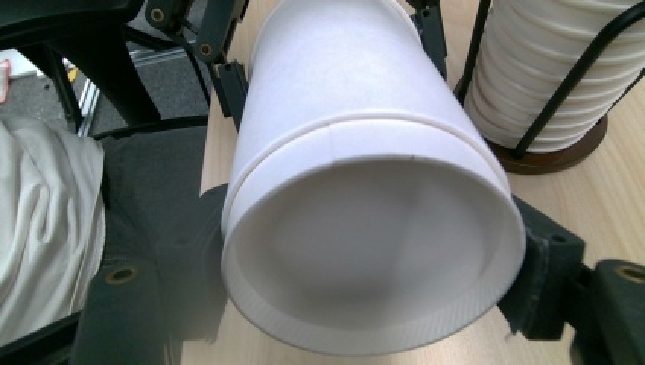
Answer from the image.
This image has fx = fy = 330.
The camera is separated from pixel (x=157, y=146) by 39 cm.
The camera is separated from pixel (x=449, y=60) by 30 cm.
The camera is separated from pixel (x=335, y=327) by 8 cm.
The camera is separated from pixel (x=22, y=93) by 136 cm.
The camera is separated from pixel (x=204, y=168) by 28 cm.
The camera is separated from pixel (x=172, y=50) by 132 cm.
